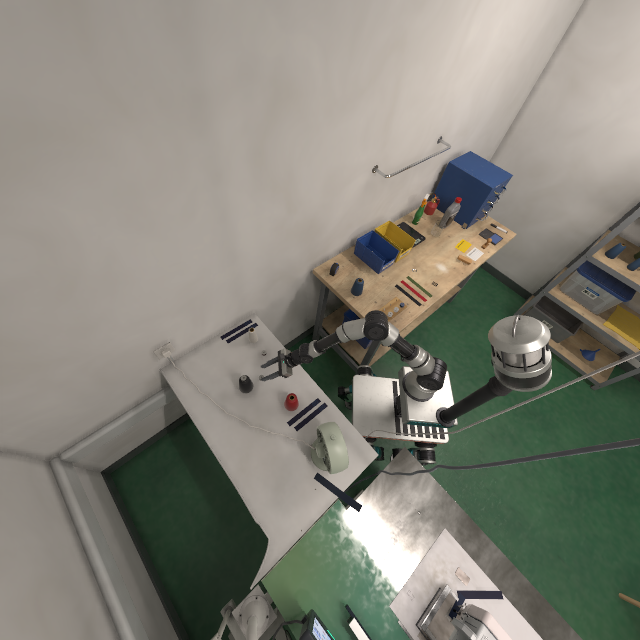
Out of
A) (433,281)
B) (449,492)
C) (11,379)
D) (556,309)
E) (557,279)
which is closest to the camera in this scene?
(11,379)

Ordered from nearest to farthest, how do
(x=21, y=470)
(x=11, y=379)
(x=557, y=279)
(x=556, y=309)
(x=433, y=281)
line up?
(x=11, y=379) → (x=21, y=470) → (x=433, y=281) → (x=557, y=279) → (x=556, y=309)

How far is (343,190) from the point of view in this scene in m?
1.55

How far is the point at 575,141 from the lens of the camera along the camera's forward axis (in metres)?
2.24

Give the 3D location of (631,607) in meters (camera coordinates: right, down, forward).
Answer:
(1.924, 1.776, 1.841)

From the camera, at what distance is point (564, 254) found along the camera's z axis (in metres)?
2.67

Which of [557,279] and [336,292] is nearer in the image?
[336,292]

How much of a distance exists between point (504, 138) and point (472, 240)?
115.4cm

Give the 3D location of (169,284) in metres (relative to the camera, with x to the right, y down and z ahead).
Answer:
(-0.607, -0.143, 1.203)

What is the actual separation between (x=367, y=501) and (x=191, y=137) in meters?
1.52

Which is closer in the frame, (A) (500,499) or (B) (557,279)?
(A) (500,499)

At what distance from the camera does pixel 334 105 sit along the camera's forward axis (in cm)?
114.3

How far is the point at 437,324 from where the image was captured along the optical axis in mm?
2854

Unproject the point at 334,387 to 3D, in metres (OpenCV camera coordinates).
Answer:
(0.117, 0.546, 2.410)

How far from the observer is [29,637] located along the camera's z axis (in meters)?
0.86

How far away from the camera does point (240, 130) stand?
0.96 metres

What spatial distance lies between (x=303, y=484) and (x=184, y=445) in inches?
45.41

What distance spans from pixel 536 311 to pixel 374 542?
2527 millimetres

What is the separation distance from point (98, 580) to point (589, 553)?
2.84 meters

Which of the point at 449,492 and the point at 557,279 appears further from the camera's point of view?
the point at 557,279

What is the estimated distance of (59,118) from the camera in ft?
2.18

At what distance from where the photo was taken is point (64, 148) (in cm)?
70.5

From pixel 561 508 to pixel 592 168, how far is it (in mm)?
2499
